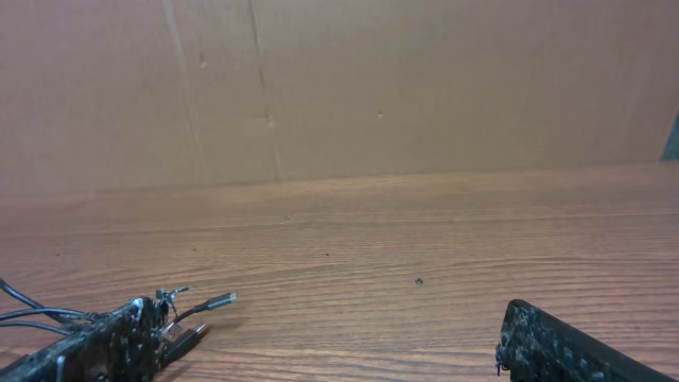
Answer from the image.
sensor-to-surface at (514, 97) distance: 22in
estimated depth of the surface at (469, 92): 22in
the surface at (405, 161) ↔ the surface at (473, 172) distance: 5in
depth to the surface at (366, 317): 13in
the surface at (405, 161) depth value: 24in
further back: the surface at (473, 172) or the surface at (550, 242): the surface at (473, 172)
